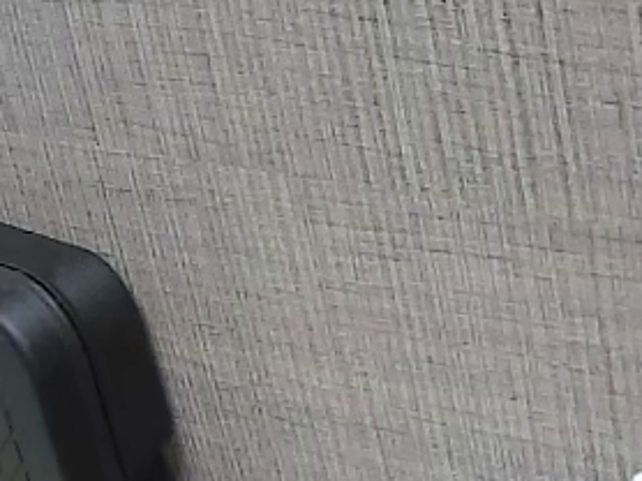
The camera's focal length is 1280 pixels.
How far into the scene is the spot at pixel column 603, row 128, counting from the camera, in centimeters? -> That's 12 centimeters.
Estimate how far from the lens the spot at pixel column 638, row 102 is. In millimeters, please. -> I'd say 112 millimeters.
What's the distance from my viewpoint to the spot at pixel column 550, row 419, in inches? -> About 5 inches from the camera.
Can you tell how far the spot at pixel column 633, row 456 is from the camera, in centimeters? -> It's about 13 centimeters away.
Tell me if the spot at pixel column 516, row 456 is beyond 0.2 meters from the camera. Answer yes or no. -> No.
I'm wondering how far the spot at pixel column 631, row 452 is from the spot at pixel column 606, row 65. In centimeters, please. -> That's roughly 4 centimeters.
